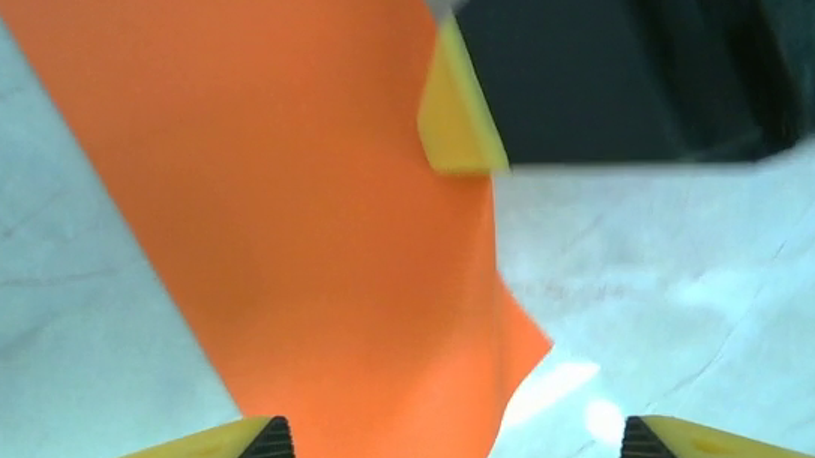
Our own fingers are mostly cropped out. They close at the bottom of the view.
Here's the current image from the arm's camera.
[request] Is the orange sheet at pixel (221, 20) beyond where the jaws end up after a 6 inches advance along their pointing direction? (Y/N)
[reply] N
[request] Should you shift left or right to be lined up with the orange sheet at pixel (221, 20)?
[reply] left
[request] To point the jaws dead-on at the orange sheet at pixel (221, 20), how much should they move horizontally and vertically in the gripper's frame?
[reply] 2.5 inches left and 2.0 inches up
